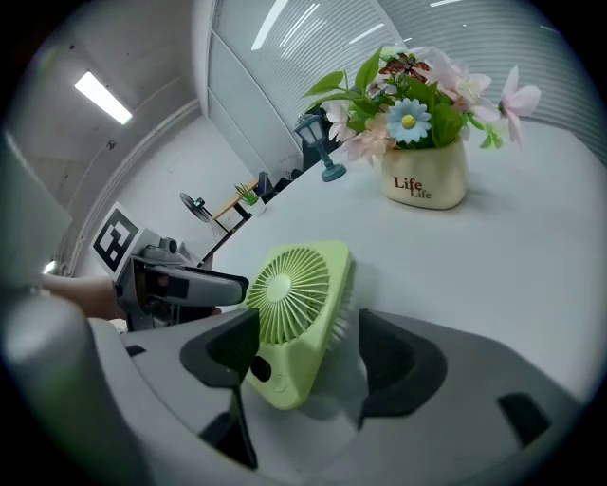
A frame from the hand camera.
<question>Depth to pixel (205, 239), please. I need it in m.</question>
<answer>2.952 m</answer>
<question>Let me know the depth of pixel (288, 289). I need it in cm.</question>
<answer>14.0 cm</answer>
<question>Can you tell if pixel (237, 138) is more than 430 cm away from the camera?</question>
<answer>No</answer>
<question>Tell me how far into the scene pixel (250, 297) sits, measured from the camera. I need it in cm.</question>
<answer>16.5 cm</answer>
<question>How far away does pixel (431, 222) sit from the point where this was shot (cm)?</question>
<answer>14.2 cm</answer>
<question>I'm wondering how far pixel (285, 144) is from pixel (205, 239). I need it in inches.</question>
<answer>111.8 in</answer>
